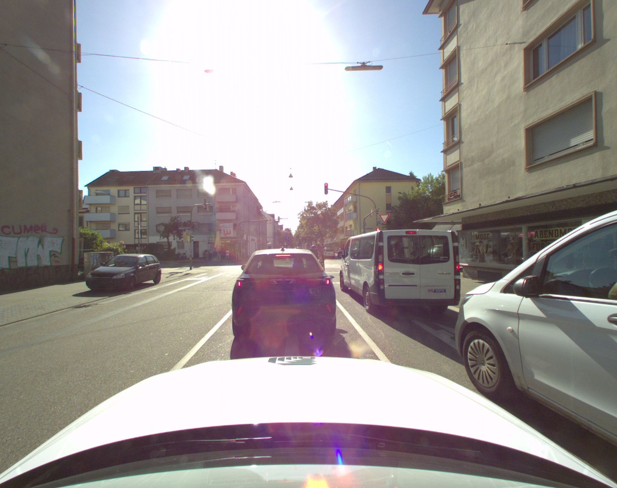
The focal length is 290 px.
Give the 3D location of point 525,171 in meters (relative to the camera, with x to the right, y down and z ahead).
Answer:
(7.51, -2.50, 10.74)

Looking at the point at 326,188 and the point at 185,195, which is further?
the point at 185,195

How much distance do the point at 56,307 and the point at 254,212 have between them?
5151 cm

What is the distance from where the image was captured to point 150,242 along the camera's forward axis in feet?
150

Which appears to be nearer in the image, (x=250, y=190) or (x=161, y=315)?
(x=161, y=315)

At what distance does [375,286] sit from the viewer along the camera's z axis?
6.45 meters

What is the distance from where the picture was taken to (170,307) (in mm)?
7647

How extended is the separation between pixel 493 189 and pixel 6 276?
63.8ft

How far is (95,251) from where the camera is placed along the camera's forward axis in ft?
53.0

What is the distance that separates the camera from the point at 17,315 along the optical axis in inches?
267

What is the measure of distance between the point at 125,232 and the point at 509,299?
53496 millimetres

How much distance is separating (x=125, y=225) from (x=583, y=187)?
5320 cm

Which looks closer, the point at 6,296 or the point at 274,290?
the point at 274,290

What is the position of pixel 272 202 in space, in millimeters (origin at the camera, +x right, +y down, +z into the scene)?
(-6009, -6657, 46860)

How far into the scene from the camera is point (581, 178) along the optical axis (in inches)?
346

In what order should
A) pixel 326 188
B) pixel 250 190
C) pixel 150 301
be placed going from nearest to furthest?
pixel 150 301 → pixel 326 188 → pixel 250 190

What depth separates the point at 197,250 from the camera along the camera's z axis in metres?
49.5

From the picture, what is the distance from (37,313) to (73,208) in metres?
8.78

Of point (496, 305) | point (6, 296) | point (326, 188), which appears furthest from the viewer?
point (326, 188)

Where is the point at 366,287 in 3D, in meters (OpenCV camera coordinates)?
(1.38, 1.04, 7.14)

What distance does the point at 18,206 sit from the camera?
10.8m

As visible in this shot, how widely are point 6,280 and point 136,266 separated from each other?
14.8ft

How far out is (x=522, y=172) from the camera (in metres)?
10.9
